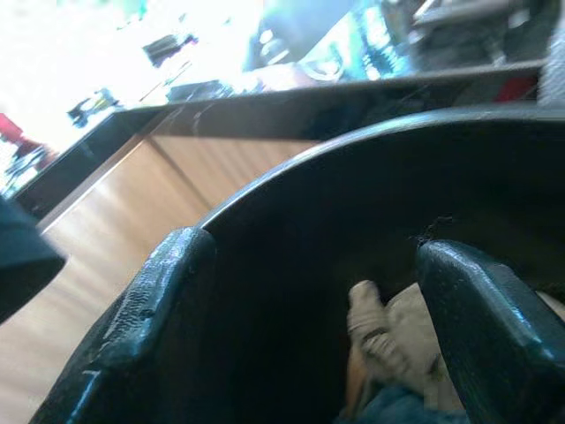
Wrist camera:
Query: Is pixel (419, 382) nearer the camera than pixel (184, 155), or is it the reverse?
Result: pixel (419, 382)
Query: What's the range from the camera to pixel (233, 177)? In mm, please. Number only.
Result: 955
Query: Of pixel (161, 331) and pixel (26, 169), which lies nearer to the camera?
Result: pixel (161, 331)
